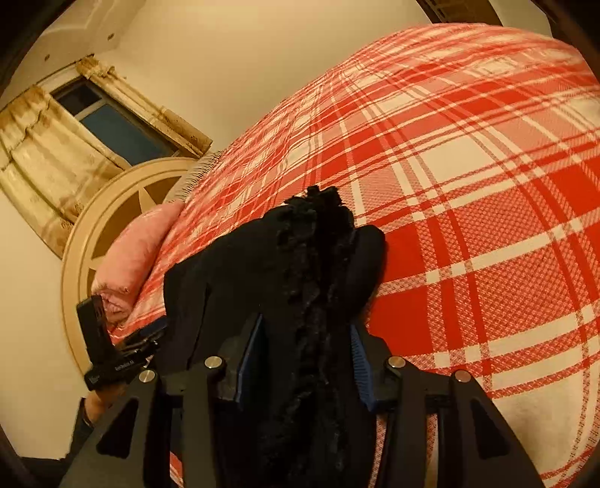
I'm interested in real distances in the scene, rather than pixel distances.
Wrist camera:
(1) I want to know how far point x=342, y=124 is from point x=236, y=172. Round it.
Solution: approximately 0.39 m
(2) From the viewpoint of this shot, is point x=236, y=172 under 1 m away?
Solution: yes
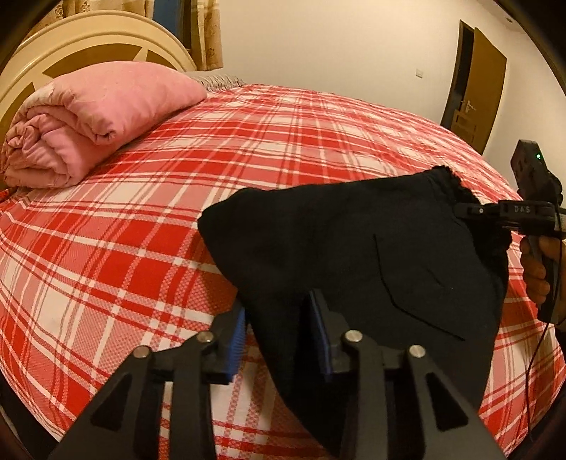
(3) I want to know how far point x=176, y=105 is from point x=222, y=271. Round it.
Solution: approximately 0.52 m
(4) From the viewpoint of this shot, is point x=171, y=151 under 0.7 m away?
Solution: yes
